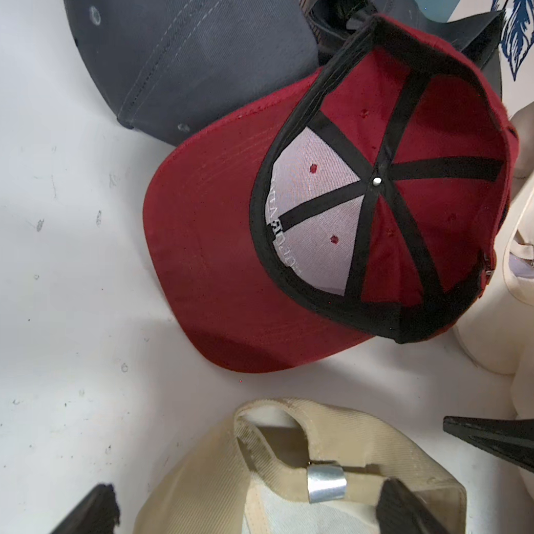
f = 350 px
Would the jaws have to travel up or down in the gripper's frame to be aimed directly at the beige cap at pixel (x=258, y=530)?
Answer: down
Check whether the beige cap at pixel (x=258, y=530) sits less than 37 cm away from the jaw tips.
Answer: yes
